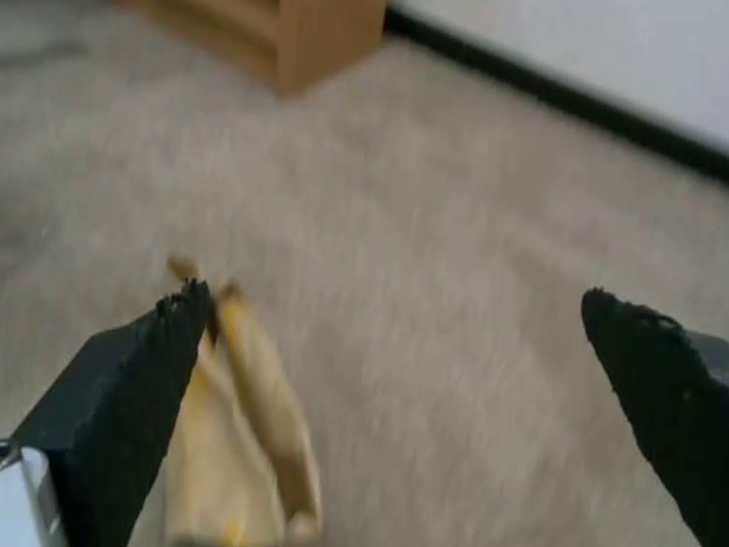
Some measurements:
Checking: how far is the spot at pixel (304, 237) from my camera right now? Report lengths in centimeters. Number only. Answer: 50.7
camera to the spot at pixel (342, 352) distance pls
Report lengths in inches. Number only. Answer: 16.1
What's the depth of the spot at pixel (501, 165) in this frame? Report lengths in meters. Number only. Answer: 0.706
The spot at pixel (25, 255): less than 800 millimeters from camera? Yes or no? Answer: yes
